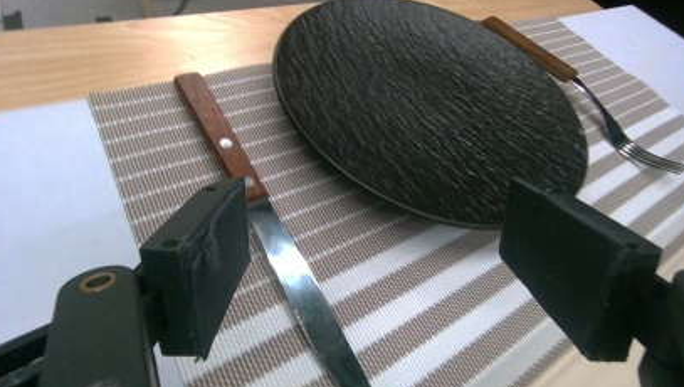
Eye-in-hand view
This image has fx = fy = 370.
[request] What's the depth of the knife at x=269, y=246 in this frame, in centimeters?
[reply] Around 17.1 centimeters.
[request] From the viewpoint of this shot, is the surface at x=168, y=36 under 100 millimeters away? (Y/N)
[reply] N
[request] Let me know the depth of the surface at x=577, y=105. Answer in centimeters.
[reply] Depth: 30.8 centimeters.
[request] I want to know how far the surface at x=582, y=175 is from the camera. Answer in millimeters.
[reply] The surface at x=582, y=175 sits about 218 millimeters away.
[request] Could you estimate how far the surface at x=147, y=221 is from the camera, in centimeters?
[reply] Close to 16.6 centimeters.
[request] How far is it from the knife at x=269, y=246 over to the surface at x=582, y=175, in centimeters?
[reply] Somewhere around 18.7 centimeters.
